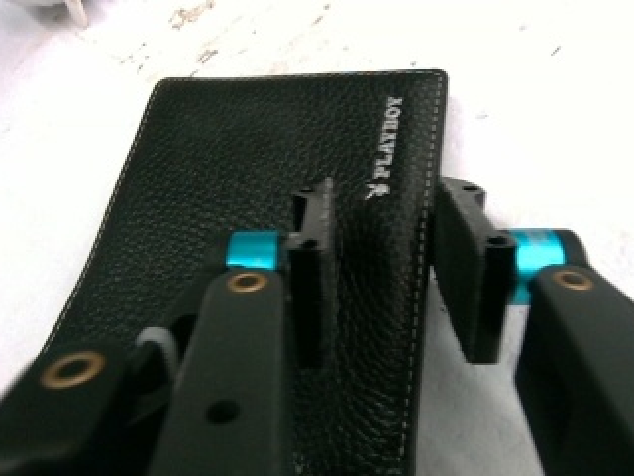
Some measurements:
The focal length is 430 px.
> What depth would a depth sensor at the camera report for the surface at (135,44) (mm)?
190
> The black wallet near (258,199) to the surface at (224,24), how far (mm)?
102
> Find the depth of the surface at (430,373). Give it in mm.
101
